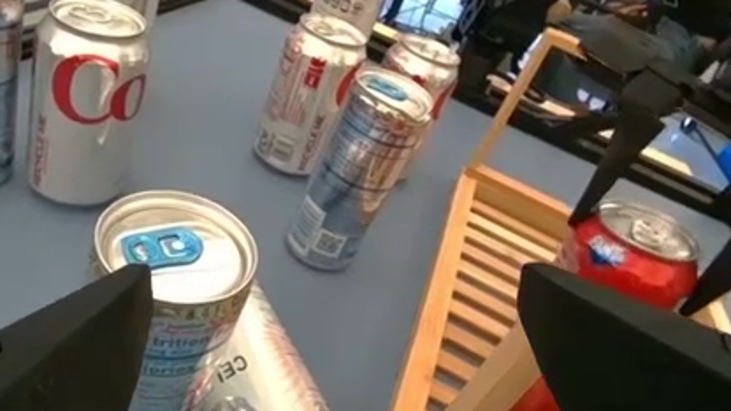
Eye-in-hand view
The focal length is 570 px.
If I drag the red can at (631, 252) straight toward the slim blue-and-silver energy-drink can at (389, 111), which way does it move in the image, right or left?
left
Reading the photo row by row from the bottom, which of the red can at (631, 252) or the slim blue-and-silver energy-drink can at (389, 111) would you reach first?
the red can
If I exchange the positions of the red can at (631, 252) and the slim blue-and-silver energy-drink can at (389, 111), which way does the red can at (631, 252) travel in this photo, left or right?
left
